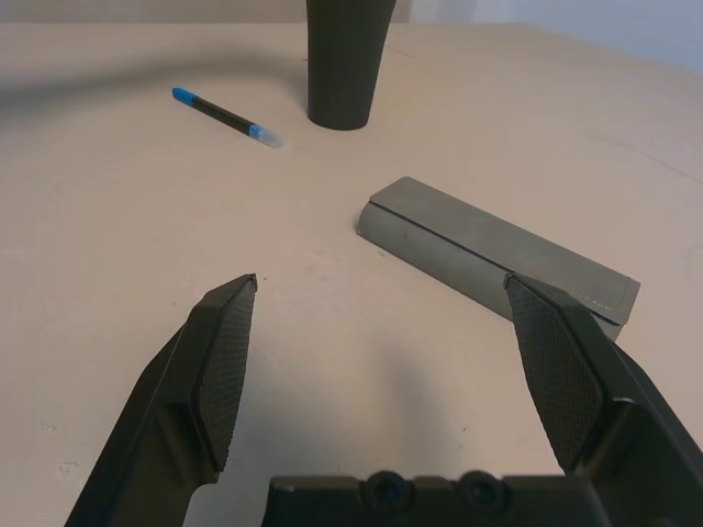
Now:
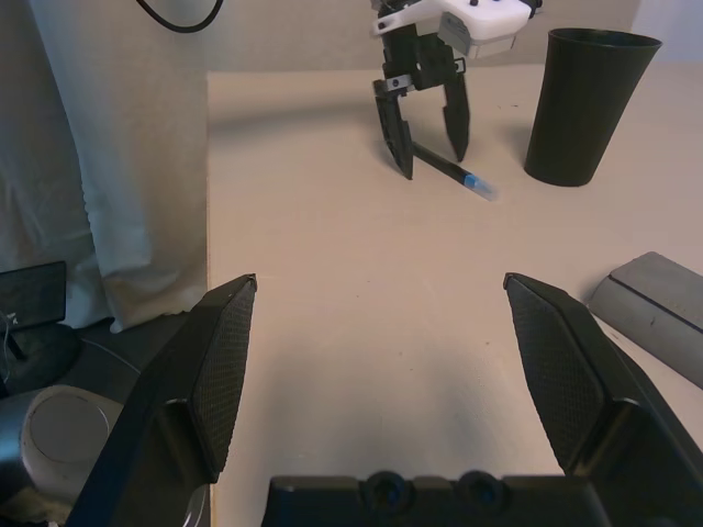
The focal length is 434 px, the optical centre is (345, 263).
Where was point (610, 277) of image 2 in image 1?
[371, 202]
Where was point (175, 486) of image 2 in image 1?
on the gripper
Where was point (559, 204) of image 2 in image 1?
[339, 147]
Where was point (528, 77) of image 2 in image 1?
hidden
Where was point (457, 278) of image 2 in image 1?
[239, 223]
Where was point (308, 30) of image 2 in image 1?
out of view
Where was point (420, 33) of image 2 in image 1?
out of view
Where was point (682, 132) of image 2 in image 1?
[442, 81]
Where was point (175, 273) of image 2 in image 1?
out of view
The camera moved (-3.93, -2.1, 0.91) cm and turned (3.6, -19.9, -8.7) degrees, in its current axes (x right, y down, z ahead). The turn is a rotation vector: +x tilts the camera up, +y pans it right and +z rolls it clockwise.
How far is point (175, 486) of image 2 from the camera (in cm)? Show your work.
Match in image 1: it moves with the camera, so can't triangulate
Depth ~ 8.0 cm
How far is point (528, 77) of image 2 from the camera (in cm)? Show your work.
Match in image 1: hidden, so can't triangulate
Depth ~ 66.7 cm
